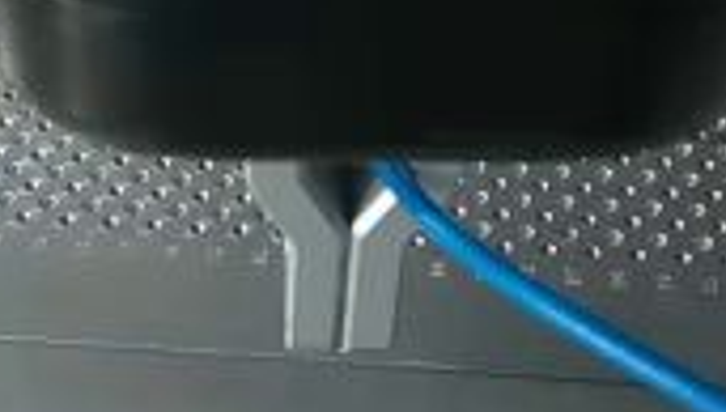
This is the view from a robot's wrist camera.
**Camera distance of point (6,358)? Use m. Leave out the unit.**
0.525

**Please tell me the depth of point (150,193) as seen from the camera. Use m. Leave out the unit.**
0.595

**how far between point (528,320) and point (218,401)
Use m. Leave out the unit.**
0.140

